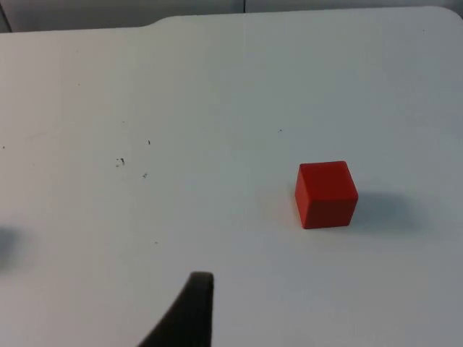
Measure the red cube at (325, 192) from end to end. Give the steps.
Physical size: about 6.7 cm
Edge pixels: (324, 163), (328, 226)
Size in pixels = sqrt((328 - 324)^2 + (226 - 163)^2) = 63 px
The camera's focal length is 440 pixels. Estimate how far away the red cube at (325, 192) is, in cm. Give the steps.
Depth = focal length * physical size / size in pixels = 440 * 6.7 / 63 = 46.8 cm
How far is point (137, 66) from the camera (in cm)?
66.1
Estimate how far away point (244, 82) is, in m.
0.64
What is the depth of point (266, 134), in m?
0.57
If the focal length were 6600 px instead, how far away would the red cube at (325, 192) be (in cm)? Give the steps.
Depth = focal length * physical size / size in pixels = 6600 * 6.7 / 63 = 701.9 cm
